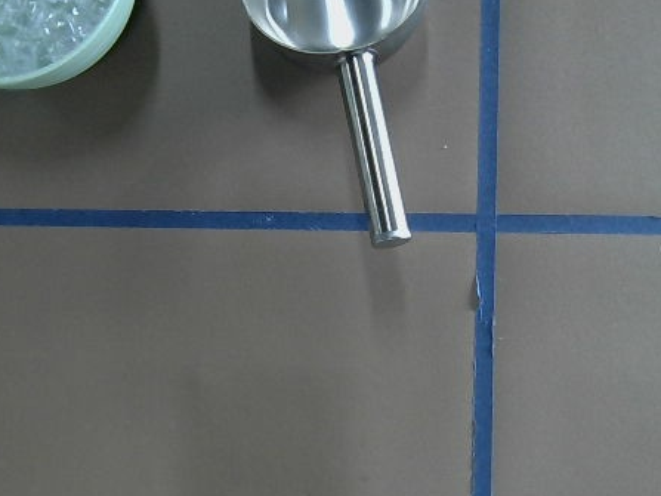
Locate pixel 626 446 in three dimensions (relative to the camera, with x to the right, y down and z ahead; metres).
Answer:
(0.154, 0.103, 0.351)

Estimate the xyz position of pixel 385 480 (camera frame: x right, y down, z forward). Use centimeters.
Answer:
(2.9, 12.4, 36.0)

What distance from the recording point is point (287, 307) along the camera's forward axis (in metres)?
0.373

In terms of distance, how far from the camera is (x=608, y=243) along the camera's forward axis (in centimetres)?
36.1

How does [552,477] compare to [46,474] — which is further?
[46,474]

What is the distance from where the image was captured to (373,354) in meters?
0.367

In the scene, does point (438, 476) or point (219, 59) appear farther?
point (219, 59)

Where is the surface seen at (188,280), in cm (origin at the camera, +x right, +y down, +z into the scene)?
(-7.9, 1.8, 37.9)

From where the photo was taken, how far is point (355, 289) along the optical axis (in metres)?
0.371

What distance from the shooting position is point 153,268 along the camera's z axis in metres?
0.382

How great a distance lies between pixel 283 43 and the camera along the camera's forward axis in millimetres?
339

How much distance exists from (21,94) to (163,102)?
0.084 metres

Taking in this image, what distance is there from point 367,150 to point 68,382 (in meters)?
0.211

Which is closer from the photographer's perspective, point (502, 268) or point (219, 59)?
point (502, 268)

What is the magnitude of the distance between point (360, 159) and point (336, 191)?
0.051 m

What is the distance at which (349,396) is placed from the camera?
1.200ft

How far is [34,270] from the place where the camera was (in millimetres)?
387

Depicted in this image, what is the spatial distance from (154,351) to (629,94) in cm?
29.2

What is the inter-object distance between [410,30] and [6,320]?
271mm

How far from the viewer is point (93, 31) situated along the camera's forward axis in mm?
335

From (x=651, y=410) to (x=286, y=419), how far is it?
0.192 m
